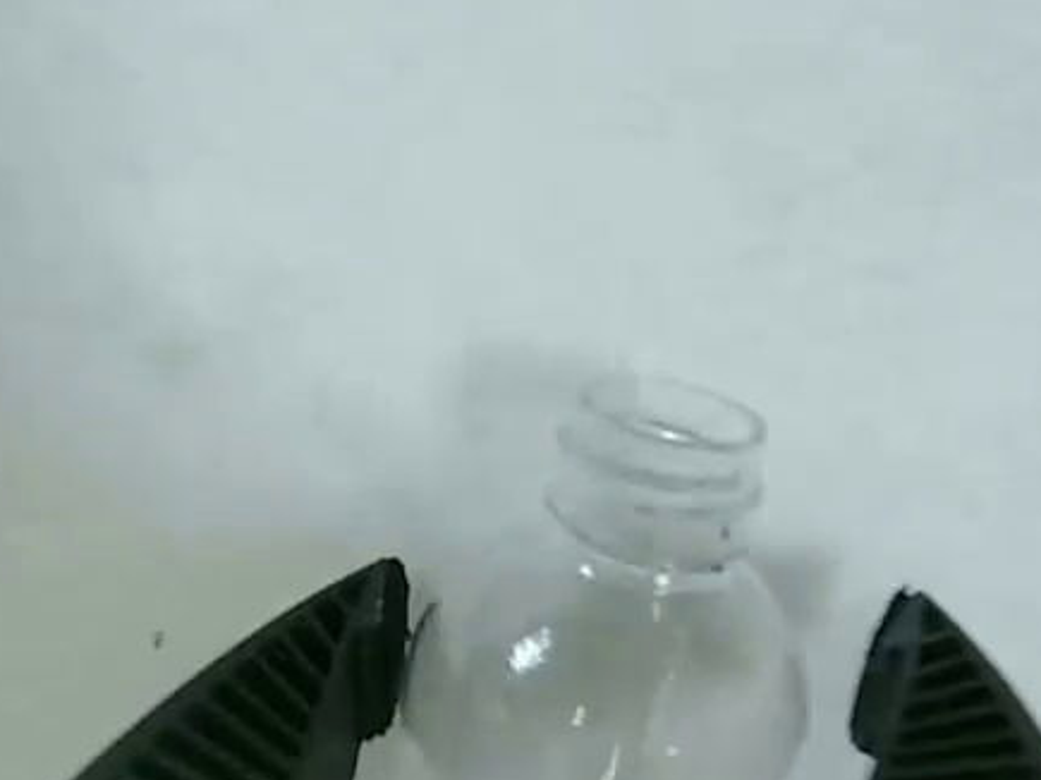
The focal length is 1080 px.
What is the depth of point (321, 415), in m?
0.12
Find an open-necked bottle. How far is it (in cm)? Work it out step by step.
Location: (606, 750)
Endpoints: (410, 716), (802, 731)
Apparent size = √((802 − 410)² + (731 − 716)²) = 392 px
Real size ≈ 4.9 cm
Distance = focal length × real size ÷ apparent size = 1080 × 4.9 ÷ 392 = 13.5 cm
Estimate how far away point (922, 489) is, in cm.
12.5
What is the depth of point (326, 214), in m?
0.12
